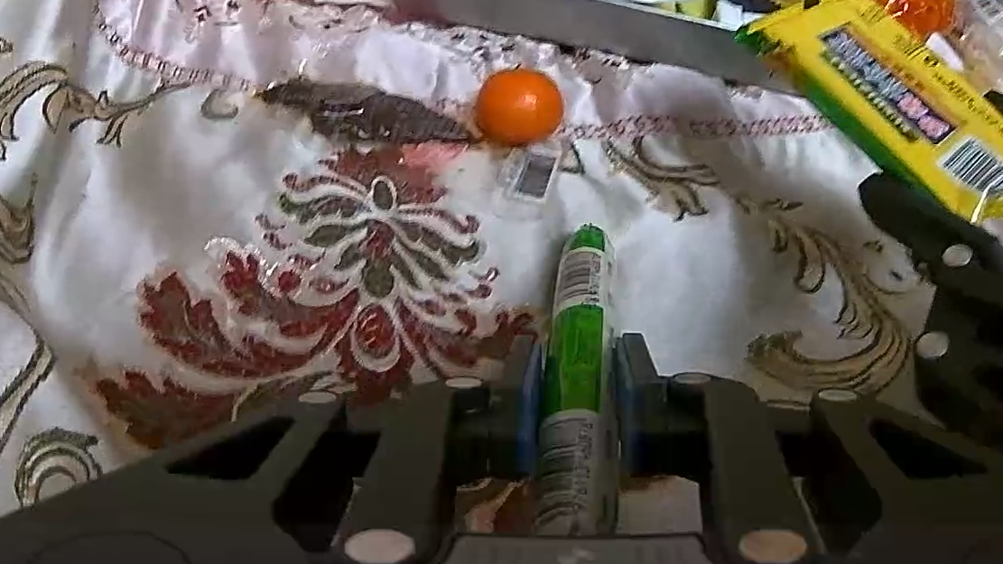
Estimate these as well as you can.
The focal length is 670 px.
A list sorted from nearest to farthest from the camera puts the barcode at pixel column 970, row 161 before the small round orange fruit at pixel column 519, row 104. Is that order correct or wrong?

correct

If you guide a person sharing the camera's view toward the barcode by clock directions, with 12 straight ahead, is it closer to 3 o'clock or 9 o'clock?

3 o'clock

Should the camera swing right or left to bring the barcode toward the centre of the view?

right

